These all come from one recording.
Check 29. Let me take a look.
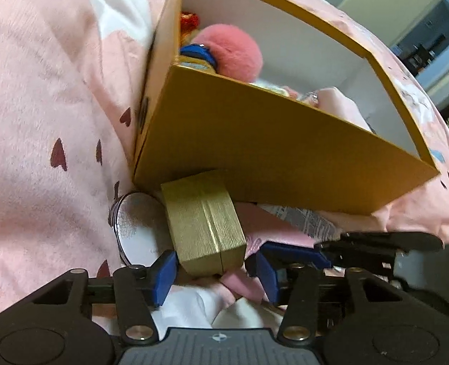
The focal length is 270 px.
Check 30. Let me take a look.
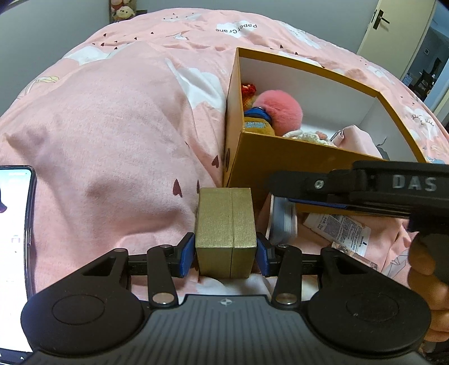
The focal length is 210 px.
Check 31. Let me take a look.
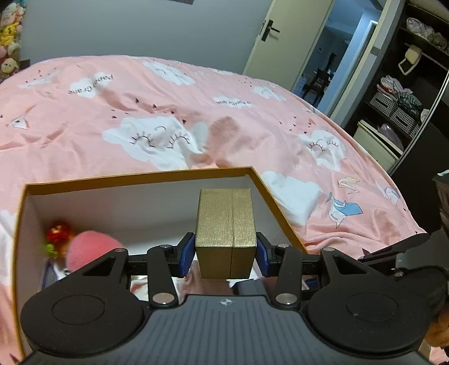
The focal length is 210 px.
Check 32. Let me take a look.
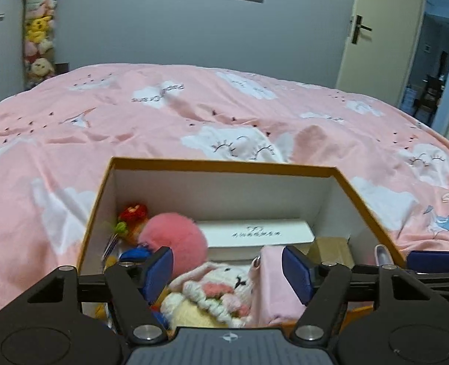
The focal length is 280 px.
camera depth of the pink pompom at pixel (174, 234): 11.1 in
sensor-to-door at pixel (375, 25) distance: 70.8 in
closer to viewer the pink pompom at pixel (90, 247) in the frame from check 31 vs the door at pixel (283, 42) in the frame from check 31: the pink pompom
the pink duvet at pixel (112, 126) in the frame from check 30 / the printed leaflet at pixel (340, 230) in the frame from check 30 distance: 11.6 in
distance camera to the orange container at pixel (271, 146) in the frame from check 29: 6.7 in
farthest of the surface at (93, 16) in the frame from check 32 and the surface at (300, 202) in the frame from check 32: the surface at (93, 16) in the frame from check 32
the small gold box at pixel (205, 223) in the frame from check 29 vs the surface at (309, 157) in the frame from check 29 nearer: the small gold box at pixel (205, 223) in the frame from check 29
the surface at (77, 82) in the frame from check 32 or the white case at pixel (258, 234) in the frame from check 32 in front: the white case at pixel (258, 234) in the frame from check 32
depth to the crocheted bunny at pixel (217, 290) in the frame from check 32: 8.5 in
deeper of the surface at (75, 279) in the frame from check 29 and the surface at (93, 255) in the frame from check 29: the surface at (93, 255) in the frame from check 29
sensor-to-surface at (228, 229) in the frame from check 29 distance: 6.1 in
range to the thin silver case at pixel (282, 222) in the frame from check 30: 6.2 in
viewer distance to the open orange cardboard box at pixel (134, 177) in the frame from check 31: 8.5 in
